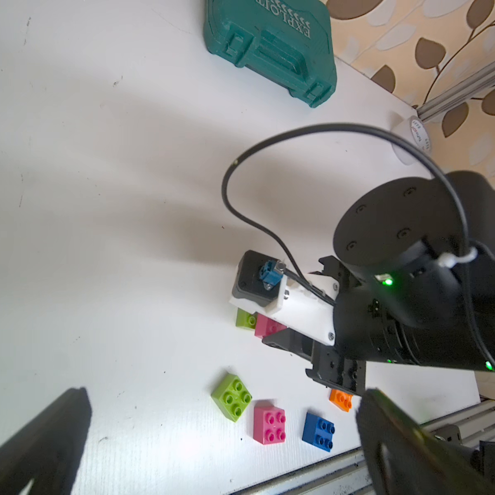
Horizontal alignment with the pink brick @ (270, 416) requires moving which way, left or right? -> right
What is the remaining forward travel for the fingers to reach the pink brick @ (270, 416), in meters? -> 0.134
